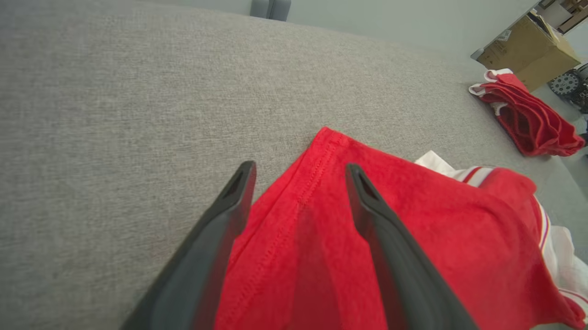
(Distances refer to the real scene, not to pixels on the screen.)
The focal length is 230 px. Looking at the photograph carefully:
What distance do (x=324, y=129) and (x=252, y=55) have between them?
95mm

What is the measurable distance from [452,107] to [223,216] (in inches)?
12.52

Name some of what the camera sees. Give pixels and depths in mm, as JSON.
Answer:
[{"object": "red hem", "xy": [313, 184], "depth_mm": 152}]

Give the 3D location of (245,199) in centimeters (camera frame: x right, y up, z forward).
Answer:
(-1.8, -1.6, 8.7)

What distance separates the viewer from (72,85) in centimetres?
12.9

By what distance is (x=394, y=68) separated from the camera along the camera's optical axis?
281 mm

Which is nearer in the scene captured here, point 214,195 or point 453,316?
point 453,316

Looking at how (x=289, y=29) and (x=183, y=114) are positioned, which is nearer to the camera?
(x=183, y=114)

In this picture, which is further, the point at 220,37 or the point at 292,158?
the point at 220,37

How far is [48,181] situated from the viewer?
103 millimetres

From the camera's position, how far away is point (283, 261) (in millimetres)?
123

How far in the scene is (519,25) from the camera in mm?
804

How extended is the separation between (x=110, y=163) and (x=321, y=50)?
0.216 metres

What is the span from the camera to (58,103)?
0.398 ft

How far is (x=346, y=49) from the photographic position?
0.870 feet

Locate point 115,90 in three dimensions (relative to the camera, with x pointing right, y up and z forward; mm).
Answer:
(-111, 43, 137)

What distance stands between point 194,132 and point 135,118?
0.112 feet

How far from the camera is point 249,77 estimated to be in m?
0.181
